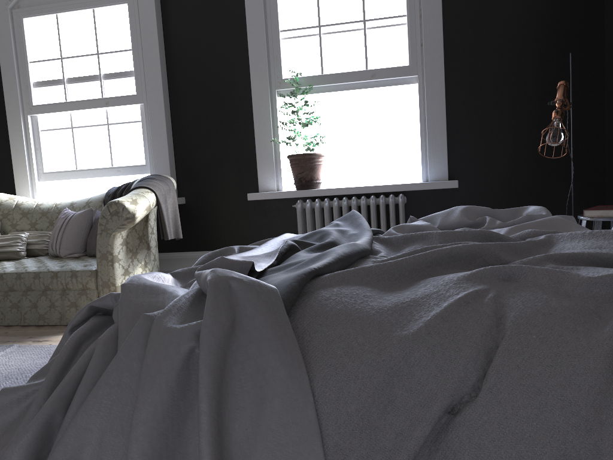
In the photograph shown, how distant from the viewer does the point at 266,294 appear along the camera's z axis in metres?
1.27

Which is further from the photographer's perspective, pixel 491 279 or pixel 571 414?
pixel 491 279

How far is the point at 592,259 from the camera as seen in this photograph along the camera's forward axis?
5.01 feet

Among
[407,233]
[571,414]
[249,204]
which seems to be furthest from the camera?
[249,204]

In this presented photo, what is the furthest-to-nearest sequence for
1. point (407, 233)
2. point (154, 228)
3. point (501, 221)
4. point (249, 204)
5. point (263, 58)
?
point (249, 204)
point (263, 58)
point (154, 228)
point (501, 221)
point (407, 233)

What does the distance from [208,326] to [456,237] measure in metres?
1.20

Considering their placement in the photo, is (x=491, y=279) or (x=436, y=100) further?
(x=436, y=100)

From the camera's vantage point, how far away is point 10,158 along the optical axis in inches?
235

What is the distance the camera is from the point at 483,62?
16.1ft

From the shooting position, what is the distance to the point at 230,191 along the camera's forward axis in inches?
218

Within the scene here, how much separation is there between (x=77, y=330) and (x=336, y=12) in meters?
4.43

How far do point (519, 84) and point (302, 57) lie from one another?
204 centimetres

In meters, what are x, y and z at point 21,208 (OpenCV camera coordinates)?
(-2.83, -0.32, 5.28)

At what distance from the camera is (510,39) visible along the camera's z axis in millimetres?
4849

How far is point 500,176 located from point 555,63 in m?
1.11

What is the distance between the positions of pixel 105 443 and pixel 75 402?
0.14 meters

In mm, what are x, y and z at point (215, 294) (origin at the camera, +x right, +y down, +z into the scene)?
(-207, 124, 1214)

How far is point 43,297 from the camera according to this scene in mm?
4172

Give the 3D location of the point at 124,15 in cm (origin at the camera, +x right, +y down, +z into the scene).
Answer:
(-186, -231, 543)

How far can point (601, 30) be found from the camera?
15.4 feet

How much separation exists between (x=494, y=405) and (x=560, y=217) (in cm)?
127

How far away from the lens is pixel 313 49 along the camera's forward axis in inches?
201

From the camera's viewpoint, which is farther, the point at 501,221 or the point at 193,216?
the point at 193,216
